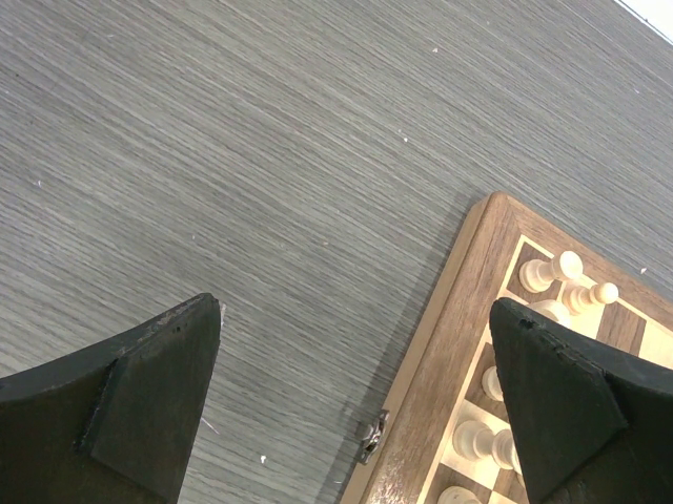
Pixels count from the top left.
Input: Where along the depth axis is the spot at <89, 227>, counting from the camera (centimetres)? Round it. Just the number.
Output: 21
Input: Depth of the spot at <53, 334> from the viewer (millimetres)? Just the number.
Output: 195
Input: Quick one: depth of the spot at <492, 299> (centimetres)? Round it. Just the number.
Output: 23
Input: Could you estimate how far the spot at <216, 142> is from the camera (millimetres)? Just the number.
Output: 235
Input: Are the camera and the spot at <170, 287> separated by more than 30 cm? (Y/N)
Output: N
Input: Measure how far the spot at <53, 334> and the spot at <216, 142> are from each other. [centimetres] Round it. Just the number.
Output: 11
